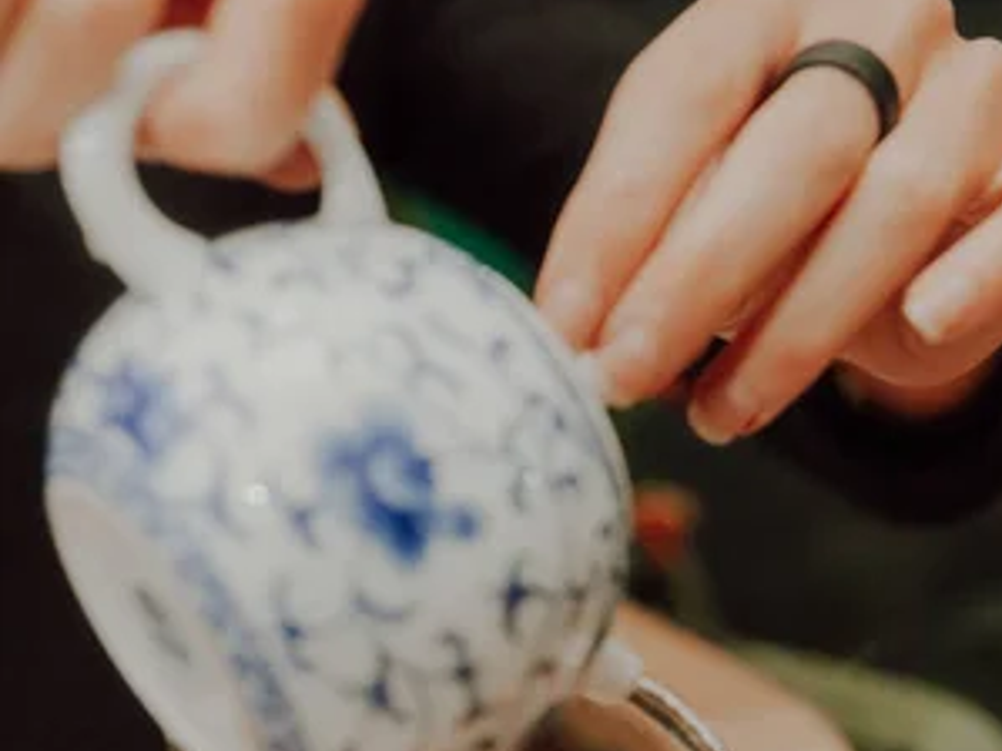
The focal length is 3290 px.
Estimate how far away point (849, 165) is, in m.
0.640
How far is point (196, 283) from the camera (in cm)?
53.6
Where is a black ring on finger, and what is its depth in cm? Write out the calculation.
Position in the image: (859, 72)
Opposite edges: (802, 51), (899, 102)
Apparent span = √((899 - 802)² + (102 - 51)²) = 110 px
Real span ≈ 2.2 cm
Distance from the camera = focal length · real span / apparent span = 3290 · 2.2 / 110 = 65.8 cm
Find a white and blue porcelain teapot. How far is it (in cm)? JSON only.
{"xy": [330, 484], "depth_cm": 51.7}
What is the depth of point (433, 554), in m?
0.521
